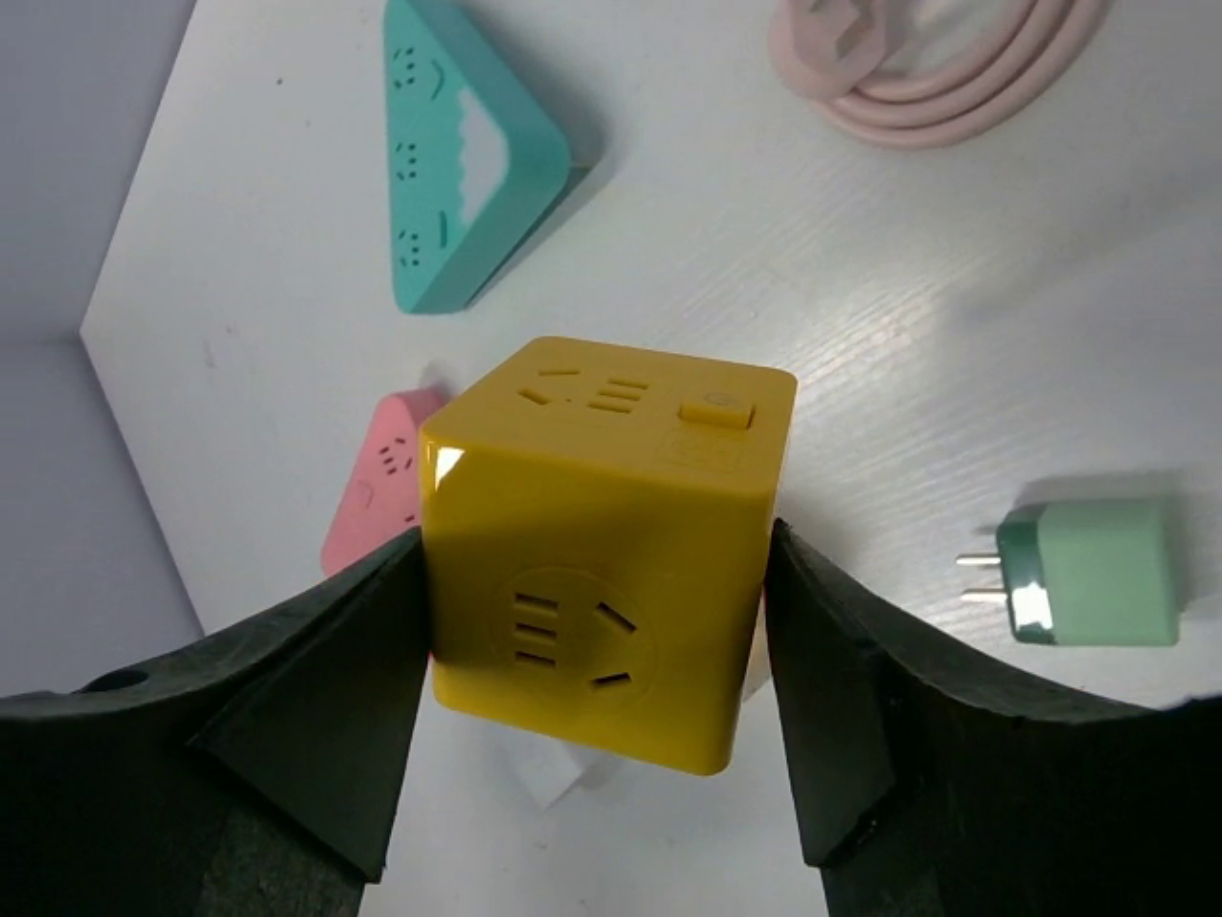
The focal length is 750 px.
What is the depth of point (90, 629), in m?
0.707
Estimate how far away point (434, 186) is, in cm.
34.9
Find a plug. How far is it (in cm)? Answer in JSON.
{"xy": [1089, 581], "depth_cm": 22.4}
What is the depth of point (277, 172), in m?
0.499
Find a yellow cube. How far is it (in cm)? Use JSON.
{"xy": [600, 476], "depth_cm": 11.4}
